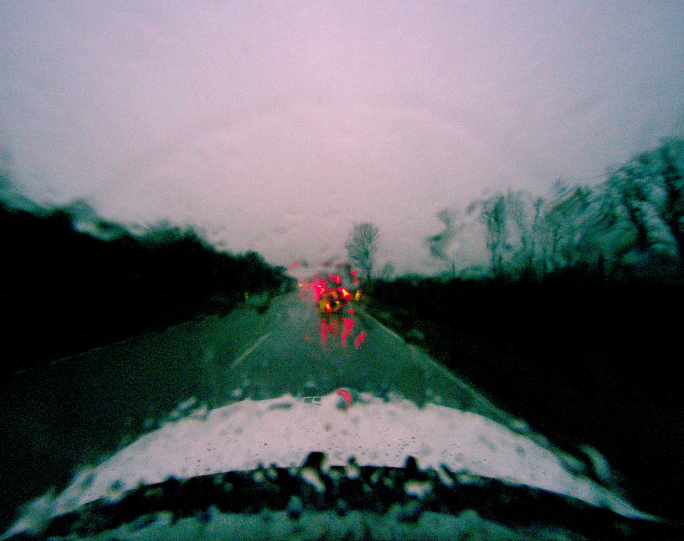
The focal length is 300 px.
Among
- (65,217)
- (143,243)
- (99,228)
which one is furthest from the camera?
(143,243)

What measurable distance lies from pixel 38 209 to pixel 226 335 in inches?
517

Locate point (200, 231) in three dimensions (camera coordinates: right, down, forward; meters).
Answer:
(-11.83, -3.22, 24.87)

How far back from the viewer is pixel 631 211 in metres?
36.4

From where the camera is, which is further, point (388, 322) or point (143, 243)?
point (143, 243)

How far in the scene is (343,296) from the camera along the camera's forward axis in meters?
16.3

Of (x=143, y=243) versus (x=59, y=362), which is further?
(x=143, y=243)

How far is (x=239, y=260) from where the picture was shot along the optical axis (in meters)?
39.5

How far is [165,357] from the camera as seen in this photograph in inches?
242

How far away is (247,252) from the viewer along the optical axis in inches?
2114

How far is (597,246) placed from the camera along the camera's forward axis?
4343cm

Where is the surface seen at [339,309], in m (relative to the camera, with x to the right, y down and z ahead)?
(-0.12, 2.09, 16.18)

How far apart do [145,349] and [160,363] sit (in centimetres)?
172

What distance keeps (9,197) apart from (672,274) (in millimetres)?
56825

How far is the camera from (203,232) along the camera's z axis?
24.7 meters

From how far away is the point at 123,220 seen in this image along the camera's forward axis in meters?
18.0

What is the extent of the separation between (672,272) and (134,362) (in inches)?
2073

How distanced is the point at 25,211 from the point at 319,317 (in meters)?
12.7

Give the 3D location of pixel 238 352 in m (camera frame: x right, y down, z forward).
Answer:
(-2.38, 1.86, 6.80)

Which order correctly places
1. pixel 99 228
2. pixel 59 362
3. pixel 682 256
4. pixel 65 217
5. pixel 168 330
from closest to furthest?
1. pixel 59 362
2. pixel 168 330
3. pixel 65 217
4. pixel 99 228
5. pixel 682 256

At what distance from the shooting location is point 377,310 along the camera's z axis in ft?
52.9

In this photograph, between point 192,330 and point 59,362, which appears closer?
point 59,362

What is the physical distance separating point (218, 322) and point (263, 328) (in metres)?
3.13
